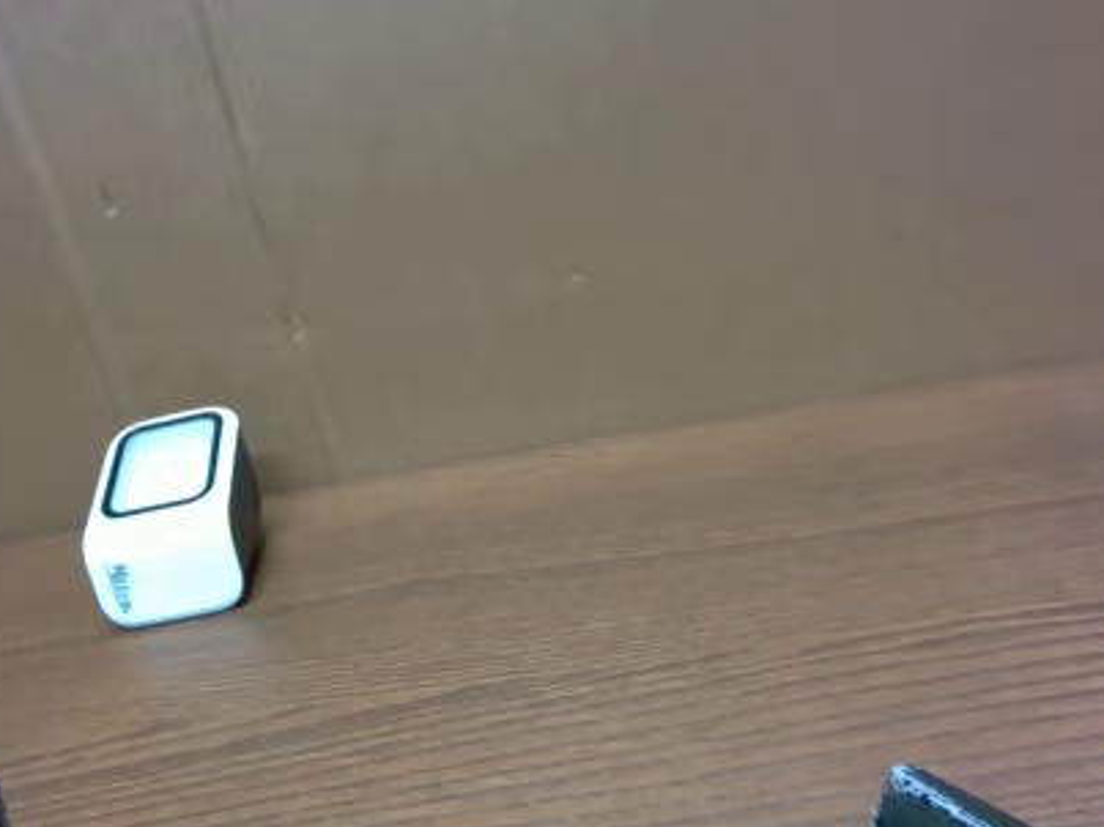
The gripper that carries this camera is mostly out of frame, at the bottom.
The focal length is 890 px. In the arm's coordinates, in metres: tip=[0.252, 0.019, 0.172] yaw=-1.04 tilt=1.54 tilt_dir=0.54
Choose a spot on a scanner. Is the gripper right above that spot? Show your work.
Scanner: at (171, 516)
Spot straight below the gripper: below the picture
Error right in the picture: about -0.189 m
Error up in the picture: about 0.386 m
Picture right, in the arm's axes = (cos(yaw), sin(yaw)) = (cos(-1.04), sin(-1.04)) = (0.506, -0.862)
Picture up, in the arm's axes = (-sin(yaw), cos(yaw)) = (0.862, 0.506)
Move = error right * picture right + error up * picture up = -0.189 * (0.506, -0.862) + 0.386 * (0.862, 0.506) = (0.237, 0.358) m
New position = tip + move = (0.252, 0.019) + (0.237, 0.358) = (0.489, 0.377) m
Distance to move = sqrt(0.237^2 + 0.358^2) = 0.429 m
Lined up (within 0.02 m)? 0.429 >= 0.02, so no
